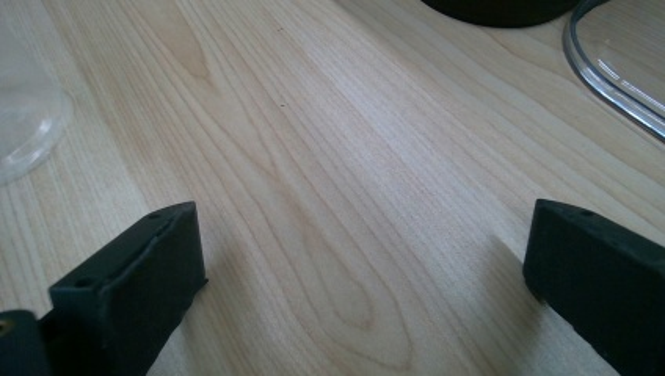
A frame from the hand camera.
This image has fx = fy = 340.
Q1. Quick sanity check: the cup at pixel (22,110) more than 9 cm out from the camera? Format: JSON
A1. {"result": true}

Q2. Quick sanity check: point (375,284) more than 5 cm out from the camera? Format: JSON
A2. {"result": true}

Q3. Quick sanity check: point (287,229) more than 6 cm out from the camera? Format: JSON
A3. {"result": true}

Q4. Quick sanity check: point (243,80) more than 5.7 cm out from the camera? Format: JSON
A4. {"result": true}

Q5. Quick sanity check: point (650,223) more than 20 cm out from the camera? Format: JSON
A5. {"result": false}

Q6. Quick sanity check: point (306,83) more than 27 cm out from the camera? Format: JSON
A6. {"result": false}

